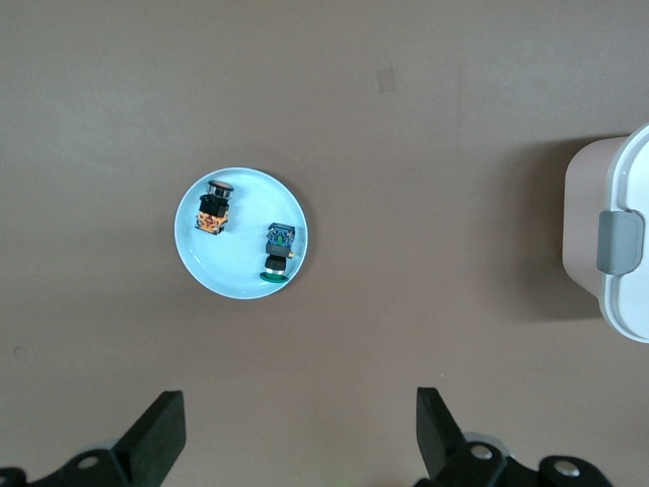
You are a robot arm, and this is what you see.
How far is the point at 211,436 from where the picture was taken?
63.8 centimeters
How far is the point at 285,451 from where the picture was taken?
64.0 centimeters
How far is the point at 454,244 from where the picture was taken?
54.7 centimeters
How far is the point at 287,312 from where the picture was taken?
58.1 centimeters
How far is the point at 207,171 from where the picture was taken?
53.8 centimeters
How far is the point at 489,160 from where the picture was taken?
51.8 centimeters
